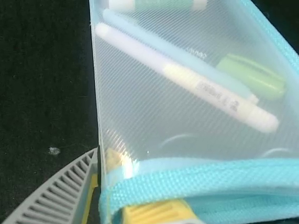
### Compute the norm of the vector from the long white pen at [189, 84] to the green marker at [251, 76]. In mm, please. Leave out the unit.
50

### What is the true length of the green marker at [251, 76], not its size in pixels in mm? Leave out the unit.
54

### Estimate depth: the long white pen at [189, 84]. In mm, please. Leave out the unit.
181

